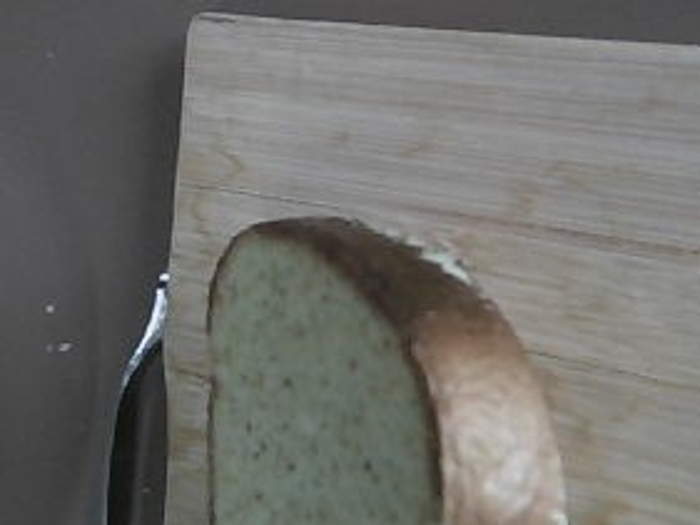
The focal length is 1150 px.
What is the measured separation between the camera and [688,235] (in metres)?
0.217

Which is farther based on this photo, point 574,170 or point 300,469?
point 574,170

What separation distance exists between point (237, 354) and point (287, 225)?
2.2cm

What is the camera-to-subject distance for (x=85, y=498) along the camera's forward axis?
1.054 feet

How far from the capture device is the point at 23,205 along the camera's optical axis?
12.85 inches

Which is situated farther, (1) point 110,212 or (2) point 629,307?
(1) point 110,212

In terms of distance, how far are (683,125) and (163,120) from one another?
14.0 centimetres

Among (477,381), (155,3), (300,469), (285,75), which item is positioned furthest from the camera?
(155,3)

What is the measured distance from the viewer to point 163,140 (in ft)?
0.986

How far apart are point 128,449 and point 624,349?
0.142 m

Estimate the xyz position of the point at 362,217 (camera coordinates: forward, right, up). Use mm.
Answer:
(252, 3, 10)

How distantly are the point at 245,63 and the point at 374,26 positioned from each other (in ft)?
0.112

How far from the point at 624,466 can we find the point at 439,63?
0.090 m

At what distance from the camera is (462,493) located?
11.5 centimetres

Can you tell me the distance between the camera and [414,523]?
12.1 centimetres

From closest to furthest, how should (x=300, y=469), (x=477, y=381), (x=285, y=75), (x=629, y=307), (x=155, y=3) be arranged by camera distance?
1. (x=477, y=381)
2. (x=300, y=469)
3. (x=629, y=307)
4. (x=285, y=75)
5. (x=155, y=3)

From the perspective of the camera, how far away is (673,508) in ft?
0.727

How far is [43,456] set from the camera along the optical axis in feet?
1.077

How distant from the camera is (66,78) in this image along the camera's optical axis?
0.316 metres

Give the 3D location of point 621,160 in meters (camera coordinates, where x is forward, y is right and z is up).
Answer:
(0.223, 0.053, 0.020)

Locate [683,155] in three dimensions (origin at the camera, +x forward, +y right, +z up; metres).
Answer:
(0.217, 0.063, 0.020)

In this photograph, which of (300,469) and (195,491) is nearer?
(300,469)
